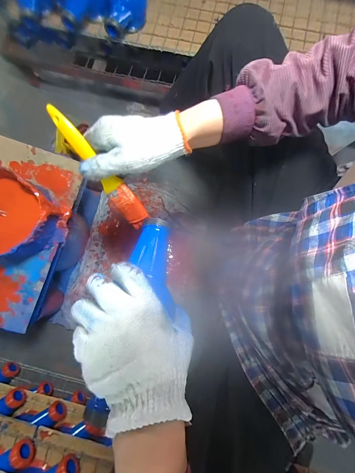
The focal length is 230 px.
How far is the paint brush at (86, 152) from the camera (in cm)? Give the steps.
Edge pixels: (47, 104), (142, 223)
Real size across the line of sight ≈ 19.5 cm
Size in pixels = sqrt((142 - 47)^2 + (223 - 104)^2) = 152 px
Distance = focal length * real size / size in pixels = 230 * 19.5 / 152 = 29.5 cm
